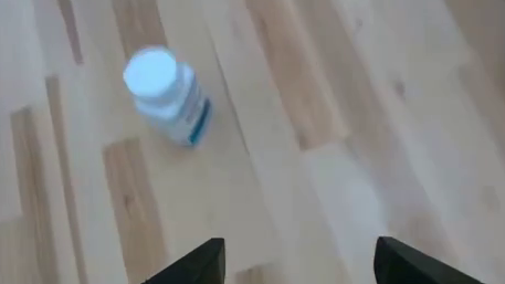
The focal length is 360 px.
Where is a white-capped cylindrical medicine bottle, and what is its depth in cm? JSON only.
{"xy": [171, 102], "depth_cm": 26.8}
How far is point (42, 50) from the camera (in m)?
0.379
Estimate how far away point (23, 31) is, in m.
0.389
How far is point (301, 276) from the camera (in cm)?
28.9
